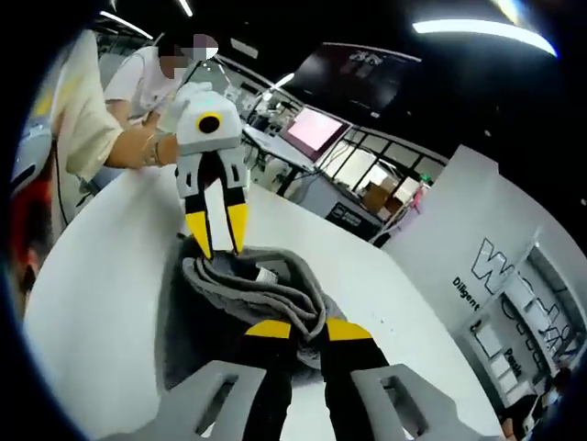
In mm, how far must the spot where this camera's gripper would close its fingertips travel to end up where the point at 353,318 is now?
255

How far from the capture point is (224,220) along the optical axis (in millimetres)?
344

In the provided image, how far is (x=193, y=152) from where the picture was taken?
19.1 cm

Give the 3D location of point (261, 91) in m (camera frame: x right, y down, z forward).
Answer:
(-1.318, -4.225, 4.751)

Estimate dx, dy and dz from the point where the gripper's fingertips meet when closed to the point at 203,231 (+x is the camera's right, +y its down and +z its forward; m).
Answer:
(-0.111, -0.053, 0.044)

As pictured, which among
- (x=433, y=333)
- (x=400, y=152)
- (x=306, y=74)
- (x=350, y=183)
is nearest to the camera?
(x=433, y=333)

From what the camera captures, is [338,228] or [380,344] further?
[338,228]

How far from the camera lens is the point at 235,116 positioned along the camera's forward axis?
0.175m

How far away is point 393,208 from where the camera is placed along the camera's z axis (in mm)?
2835

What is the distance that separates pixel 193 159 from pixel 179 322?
181 millimetres

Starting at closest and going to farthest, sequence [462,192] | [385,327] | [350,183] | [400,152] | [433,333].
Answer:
1. [385,327]
2. [433,333]
3. [462,192]
4. [400,152]
5. [350,183]

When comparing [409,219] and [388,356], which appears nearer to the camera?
[388,356]

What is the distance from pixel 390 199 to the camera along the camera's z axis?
2935 millimetres

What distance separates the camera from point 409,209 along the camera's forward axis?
7.602 ft

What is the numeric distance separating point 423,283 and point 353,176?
3.145 m

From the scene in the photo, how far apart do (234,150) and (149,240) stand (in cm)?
16.1

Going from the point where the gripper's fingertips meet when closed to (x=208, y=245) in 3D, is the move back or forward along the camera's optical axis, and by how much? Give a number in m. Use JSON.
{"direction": "forward", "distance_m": 0.044}

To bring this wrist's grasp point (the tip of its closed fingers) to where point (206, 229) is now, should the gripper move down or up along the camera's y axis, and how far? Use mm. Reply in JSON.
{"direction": "up", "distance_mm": 56}

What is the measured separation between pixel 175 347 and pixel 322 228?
58.7 cm

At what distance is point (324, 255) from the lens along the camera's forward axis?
0.492 meters

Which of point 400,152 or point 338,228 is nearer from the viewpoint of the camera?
point 338,228

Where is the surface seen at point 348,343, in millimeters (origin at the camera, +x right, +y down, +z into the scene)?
(20, 52, 77)

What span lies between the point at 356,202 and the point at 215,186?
214.3 centimetres

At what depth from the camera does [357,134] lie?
4831mm

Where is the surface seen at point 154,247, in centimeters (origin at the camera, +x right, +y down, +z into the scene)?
(-18.9, 2.3, 19.0)

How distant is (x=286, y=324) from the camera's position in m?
0.090

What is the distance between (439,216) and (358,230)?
1166mm
